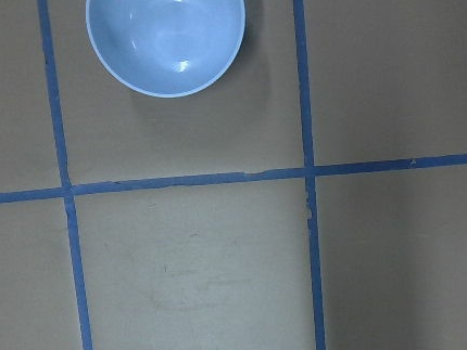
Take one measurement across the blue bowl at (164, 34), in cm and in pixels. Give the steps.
Real size ≈ 13.0 cm
Opposite edges: (89, 37), (242, 37)
Apparent size = 242 - 89 = 153 px
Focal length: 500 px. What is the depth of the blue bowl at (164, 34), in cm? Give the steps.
Depth = focal length * real size / apparent size = 500 * 13.0 / 153 = 42.5 cm
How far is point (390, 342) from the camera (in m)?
0.524
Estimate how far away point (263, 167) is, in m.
0.499
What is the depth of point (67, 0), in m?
0.476
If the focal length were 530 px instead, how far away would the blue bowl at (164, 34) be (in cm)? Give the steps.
Depth = focal length * real size / apparent size = 530 * 13.0 / 153 = 45.0 cm
